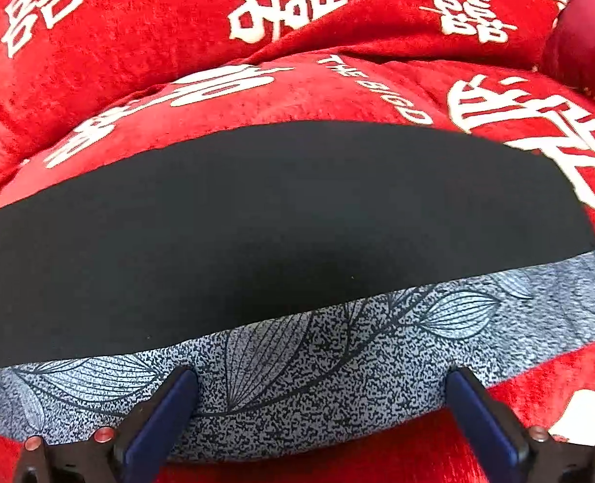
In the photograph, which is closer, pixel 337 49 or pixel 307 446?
pixel 307 446

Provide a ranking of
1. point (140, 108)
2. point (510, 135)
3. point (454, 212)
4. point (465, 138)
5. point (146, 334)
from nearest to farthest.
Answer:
point (146, 334), point (454, 212), point (465, 138), point (510, 135), point (140, 108)

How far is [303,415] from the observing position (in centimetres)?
9.6

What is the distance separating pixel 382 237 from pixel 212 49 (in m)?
0.412

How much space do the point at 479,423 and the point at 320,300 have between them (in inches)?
3.03

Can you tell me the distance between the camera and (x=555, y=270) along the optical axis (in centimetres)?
12.5

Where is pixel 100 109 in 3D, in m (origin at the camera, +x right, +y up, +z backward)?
(-0.336, 0.238, -0.392)

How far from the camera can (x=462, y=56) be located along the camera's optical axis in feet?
1.231

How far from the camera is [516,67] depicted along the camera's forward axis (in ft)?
1.262

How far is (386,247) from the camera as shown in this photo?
0.133m

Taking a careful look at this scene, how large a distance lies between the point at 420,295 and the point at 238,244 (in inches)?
3.33

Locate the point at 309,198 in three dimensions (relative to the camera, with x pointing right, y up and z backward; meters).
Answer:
(0.006, 0.022, -0.150)

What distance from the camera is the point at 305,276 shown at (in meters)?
0.126

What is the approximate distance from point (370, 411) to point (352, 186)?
0.358 ft

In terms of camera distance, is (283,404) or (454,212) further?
(454,212)

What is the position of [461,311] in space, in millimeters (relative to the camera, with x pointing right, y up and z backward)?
(72, -29, -115)

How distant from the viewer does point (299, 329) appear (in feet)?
0.374

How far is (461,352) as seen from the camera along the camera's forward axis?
10.5 centimetres

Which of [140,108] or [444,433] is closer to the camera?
[444,433]

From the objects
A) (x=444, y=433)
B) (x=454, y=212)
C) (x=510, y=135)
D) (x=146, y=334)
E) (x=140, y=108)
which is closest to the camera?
(x=444, y=433)

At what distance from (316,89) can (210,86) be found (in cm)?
14.6

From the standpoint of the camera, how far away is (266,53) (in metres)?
0.391

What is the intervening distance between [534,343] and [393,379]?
0.255 feet
